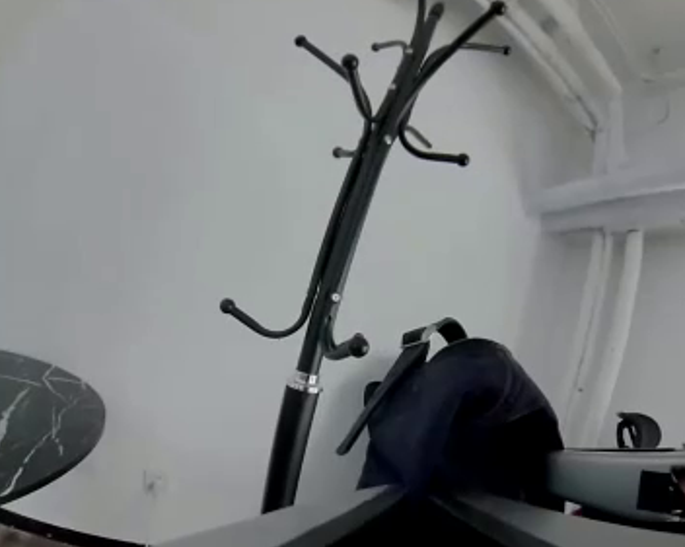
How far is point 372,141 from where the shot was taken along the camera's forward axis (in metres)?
0.424

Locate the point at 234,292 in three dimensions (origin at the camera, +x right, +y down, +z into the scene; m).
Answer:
(-0.343, 0.054, 0.946)

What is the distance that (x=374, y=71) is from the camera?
1.147m

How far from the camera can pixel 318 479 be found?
3.145 feet

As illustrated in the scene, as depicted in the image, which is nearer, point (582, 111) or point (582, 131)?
point (582, 111)

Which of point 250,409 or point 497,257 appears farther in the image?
point 497,257

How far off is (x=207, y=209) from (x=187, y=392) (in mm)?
572

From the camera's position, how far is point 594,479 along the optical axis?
0.086m

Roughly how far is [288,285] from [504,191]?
1127 mm

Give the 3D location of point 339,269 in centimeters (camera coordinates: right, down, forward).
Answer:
(-0.4, -0.5, 39.2)

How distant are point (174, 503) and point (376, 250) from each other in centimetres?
118.8

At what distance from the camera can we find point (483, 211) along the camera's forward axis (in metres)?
1.287

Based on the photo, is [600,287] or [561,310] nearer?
[600,287]

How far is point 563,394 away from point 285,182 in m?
1.518

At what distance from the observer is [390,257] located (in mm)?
1122

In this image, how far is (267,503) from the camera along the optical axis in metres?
0.351

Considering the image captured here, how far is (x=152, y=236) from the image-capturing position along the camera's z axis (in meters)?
0.878

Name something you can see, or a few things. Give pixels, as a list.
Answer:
- dark bag (458, 413)
